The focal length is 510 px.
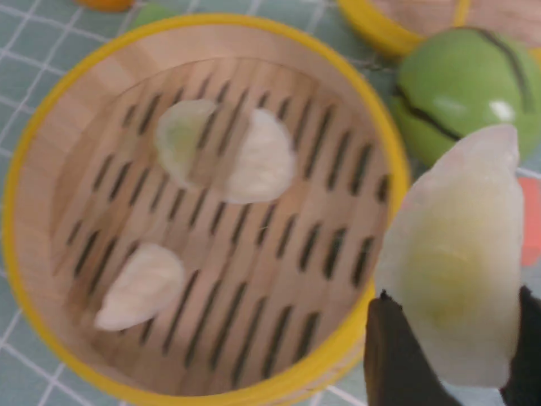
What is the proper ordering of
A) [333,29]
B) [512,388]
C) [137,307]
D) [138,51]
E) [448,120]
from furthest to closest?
[333,29], [138,51], [137,307], [448,120], [512,388]

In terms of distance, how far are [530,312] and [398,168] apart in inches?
6.13

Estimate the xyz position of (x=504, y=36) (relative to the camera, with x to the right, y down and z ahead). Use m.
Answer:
(0.118, -0.084, 0.265)

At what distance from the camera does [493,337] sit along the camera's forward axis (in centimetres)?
10.9

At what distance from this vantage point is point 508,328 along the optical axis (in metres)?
0.107

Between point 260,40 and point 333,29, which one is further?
point 333,29

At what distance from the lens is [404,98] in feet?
0.882

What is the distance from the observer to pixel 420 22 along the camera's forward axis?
12.68 inches

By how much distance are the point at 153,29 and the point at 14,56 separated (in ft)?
0.657

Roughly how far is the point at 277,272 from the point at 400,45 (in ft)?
0.511

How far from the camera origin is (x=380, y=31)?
0.322m

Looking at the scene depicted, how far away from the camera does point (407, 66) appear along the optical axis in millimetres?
273

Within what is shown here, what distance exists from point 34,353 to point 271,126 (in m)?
0.217

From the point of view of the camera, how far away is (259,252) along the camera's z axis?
0.292m

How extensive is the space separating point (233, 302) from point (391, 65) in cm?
18.3

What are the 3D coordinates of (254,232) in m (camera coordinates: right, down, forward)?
(-0.009, 0.017, 0.298)

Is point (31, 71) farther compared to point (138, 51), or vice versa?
point (31, 71)

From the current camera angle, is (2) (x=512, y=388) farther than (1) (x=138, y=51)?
No

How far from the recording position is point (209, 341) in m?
0.279

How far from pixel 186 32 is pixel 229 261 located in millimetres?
144

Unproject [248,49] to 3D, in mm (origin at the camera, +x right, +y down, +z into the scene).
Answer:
(-14, -95, 320)

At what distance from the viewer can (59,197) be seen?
1.078 feet

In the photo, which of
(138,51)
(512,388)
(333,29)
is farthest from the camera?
(333,29)
